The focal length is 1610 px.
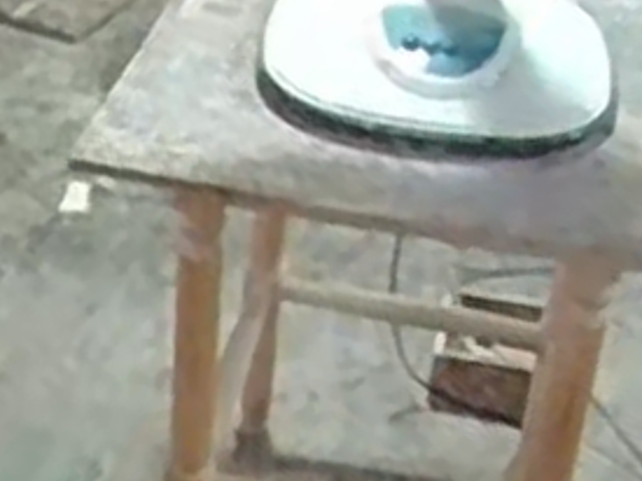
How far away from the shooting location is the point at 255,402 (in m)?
2.205

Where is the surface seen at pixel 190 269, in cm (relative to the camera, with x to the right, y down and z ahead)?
(-13.1, 2.9, 161.9)

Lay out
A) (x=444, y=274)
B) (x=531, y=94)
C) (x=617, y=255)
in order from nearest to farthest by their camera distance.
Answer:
(x=617, y=255) < (x=531, y=94) < (x=444, y=274)

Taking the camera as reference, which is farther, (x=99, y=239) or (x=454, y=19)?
(x=99, y=239)

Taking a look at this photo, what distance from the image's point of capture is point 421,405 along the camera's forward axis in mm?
2355

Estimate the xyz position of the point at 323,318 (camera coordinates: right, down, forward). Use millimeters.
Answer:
(4, 113, 2331)

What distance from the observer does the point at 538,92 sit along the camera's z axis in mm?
1577

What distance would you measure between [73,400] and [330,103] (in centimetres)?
93.7

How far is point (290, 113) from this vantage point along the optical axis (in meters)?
1.530

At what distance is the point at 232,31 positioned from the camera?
1.670m

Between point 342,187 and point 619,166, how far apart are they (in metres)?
0.274

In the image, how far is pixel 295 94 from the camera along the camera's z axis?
153.5cm

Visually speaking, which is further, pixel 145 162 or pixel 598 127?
pixel 598 127

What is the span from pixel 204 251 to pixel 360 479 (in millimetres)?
672

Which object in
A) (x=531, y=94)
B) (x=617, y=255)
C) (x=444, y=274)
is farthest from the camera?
(x=444, y=274)

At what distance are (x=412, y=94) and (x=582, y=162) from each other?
17.1 cm

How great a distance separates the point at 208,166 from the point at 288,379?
955mm

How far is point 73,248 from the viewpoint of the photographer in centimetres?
257.8

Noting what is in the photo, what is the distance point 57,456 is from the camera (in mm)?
2137

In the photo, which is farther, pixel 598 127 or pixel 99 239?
pixel 99 239

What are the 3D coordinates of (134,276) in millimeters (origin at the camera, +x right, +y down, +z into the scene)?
(-293, 57, 2526)

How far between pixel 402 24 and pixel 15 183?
1331mm

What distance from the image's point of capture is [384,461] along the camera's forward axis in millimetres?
2191
